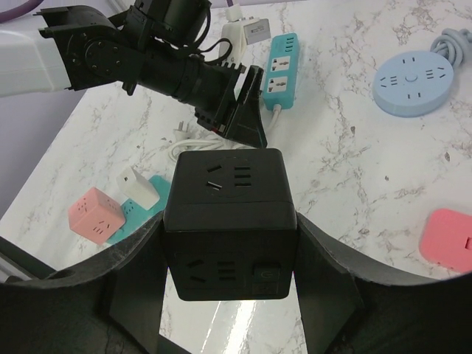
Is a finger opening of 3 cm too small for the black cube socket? yes
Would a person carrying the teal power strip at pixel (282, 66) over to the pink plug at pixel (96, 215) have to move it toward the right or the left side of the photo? left
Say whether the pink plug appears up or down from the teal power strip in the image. down
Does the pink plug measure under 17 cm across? yes
